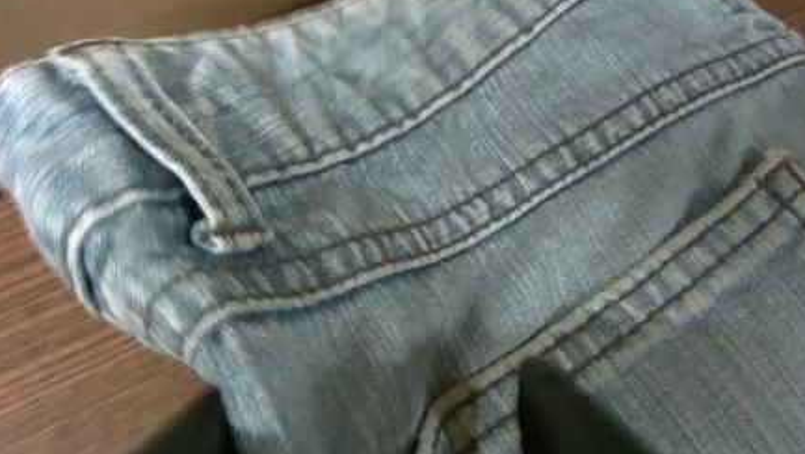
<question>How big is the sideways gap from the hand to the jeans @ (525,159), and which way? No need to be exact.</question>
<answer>1 in to the right</answer>
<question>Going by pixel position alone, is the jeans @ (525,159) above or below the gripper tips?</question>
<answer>above</answer>
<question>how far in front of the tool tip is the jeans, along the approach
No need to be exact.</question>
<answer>2 in</answer>
